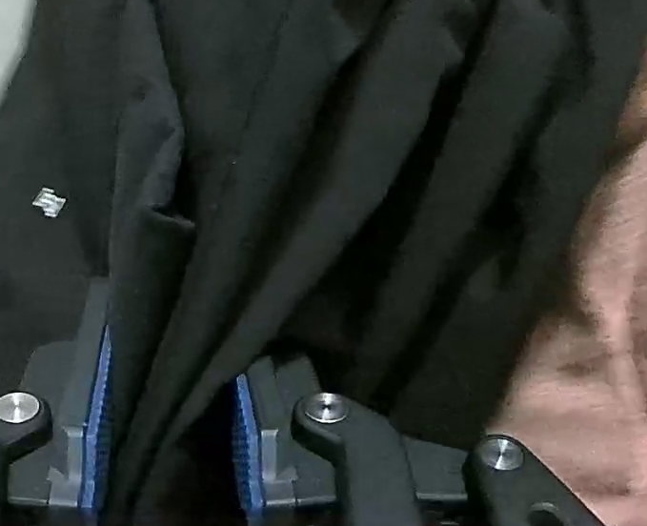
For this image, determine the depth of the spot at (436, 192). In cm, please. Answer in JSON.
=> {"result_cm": 10.3}
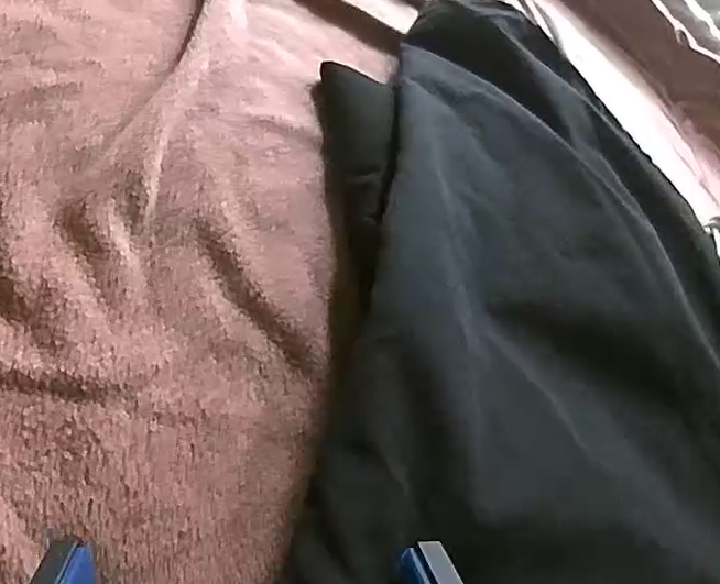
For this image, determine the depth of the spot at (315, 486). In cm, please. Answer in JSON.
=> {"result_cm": 13.2}
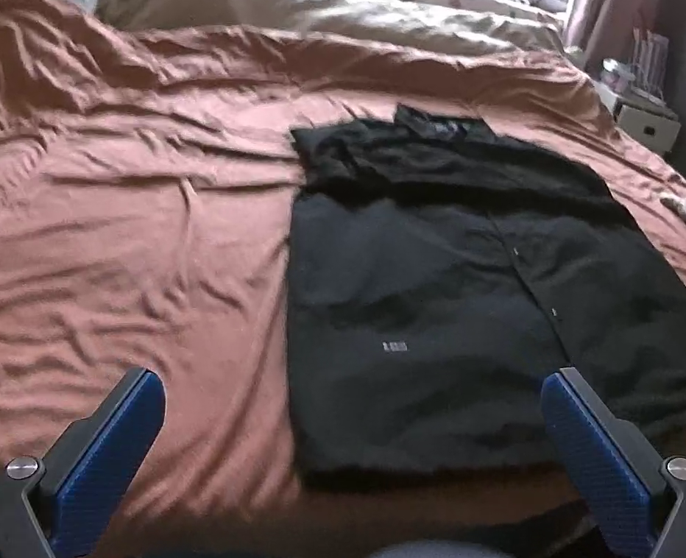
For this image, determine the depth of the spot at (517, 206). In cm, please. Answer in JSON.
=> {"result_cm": 56.6}
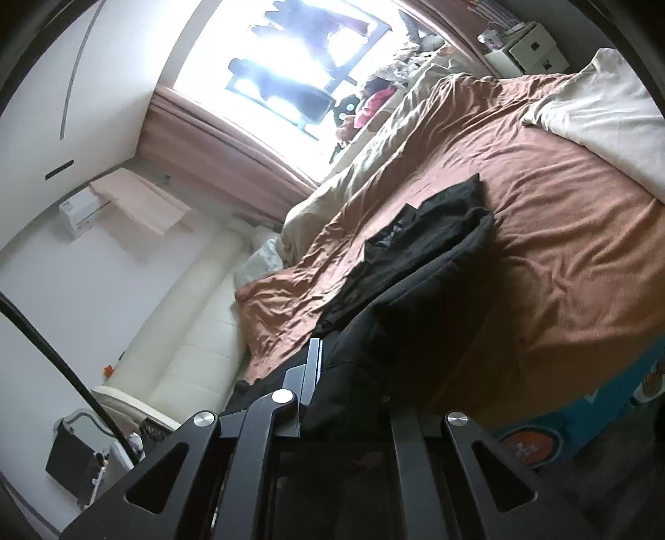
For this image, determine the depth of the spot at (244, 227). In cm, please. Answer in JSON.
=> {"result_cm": 207.4}
